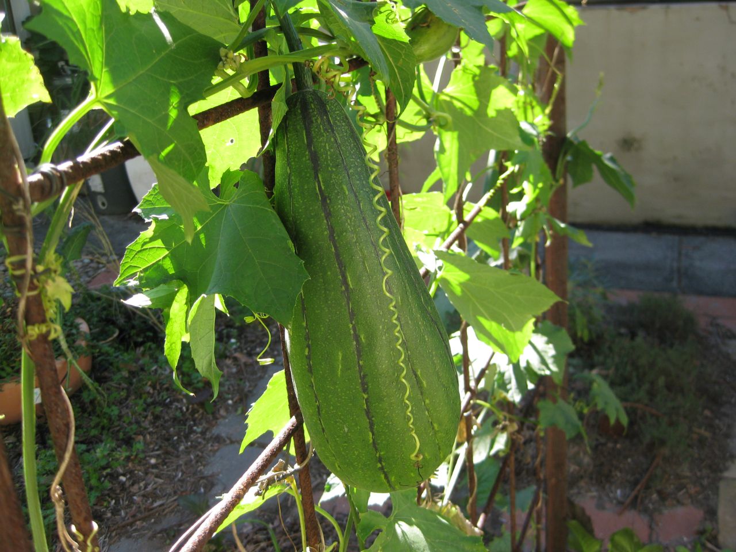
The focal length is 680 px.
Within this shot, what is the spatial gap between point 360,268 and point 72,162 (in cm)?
28

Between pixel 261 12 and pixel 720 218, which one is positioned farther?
pixel 720 218

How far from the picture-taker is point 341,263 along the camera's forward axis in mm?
635

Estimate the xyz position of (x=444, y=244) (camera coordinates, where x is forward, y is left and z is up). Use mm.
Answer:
(1147, -129, 54)

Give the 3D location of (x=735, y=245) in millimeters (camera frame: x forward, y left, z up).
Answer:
(4078, -2208, 181)

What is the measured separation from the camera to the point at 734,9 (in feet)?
12.6

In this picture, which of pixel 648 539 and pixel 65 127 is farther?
pixel 648 539

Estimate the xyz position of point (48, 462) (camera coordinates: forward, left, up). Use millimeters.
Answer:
(1026, 483, -281)

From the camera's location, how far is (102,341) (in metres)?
1.68

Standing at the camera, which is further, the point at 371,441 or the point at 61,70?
the point at 61,70

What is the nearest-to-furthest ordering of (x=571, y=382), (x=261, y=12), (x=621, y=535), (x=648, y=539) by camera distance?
(x=261, y=12) < (x=621, y=535) < (x=648, y=539) < (x=571, y=382)

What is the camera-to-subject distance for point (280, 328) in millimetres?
717

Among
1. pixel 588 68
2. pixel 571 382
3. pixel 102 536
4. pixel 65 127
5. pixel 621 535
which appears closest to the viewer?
pixel 65 127

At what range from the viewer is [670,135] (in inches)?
166

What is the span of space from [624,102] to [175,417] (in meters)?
3.59

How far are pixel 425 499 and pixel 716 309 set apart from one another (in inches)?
113

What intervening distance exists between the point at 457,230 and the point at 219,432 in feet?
3.07

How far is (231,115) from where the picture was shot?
23.3 inches

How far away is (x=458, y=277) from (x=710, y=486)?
1.82 meters

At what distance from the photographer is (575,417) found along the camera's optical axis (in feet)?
5.73

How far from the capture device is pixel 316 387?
0.67 meters

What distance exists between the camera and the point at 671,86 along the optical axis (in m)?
4.11

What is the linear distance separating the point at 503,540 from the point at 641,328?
1.87 metres
